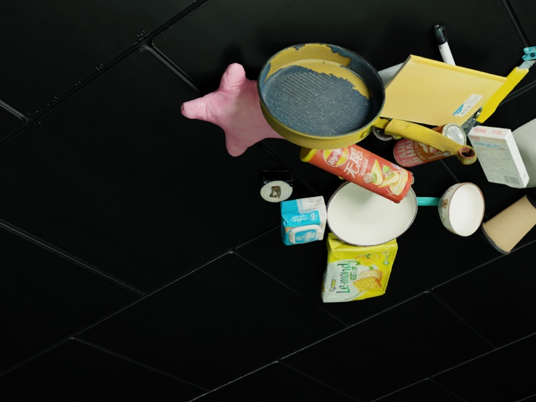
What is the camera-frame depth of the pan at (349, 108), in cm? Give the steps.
Edge pixels: (271, 128), (469, 146)
Physical size across the view: about 29.8 cm
Size in the image = sqrt((469 - 271)^2 + (146 - 128)^2) = 199 px
Focal length: about 610 px
Depth = focal length * physical size / size in the image = 610 * 29.8 / 199 = 91.3 cm
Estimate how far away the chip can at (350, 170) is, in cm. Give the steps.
Edge pixels: (302, 147), (407, 194)
Physical size across the view: about 21.6 cm
Size in the image = sqrt((407 - 302)^2 + (194 - 147)^2) = 115 px
Depth = focal length * physical size / size in the image = 610 * 21.6 / 115 = 114.6 cm
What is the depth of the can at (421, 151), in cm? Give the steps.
Edge pixels: (394, 158), (465, 134)
Physical size across the view: about 13.9 cm
Size in the image = sqrt((465 - 394)^2 + (158 - 134)^2) = 75 px
Depth = focal length * physical size / size in the image = 610 * 13.9 / 75 = 113.1 cm
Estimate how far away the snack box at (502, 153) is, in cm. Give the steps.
Edge pixels: (486, 126), (511, 187)
Physical size across the view: about 13.0 cm
Size in the image = sqrt((511 - 486)^2 + (187 - 126)^2) = 66 px
Depth = focal length * physical size / size in the image = 610 * 13.0 / 66 = 120.2 cm
